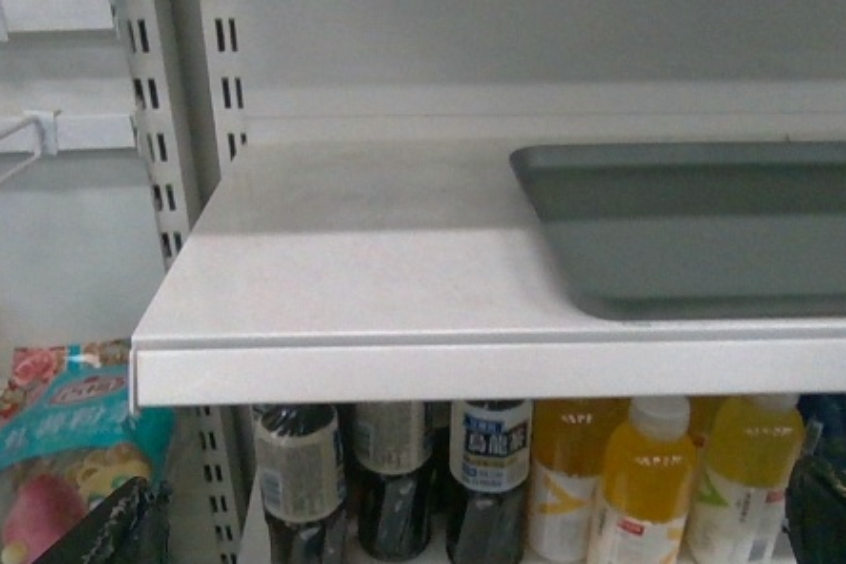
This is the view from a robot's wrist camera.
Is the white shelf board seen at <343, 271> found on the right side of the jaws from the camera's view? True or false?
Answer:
false
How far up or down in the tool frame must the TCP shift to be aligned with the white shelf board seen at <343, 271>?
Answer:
down 14.4 cm
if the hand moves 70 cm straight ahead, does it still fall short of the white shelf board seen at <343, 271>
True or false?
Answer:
false
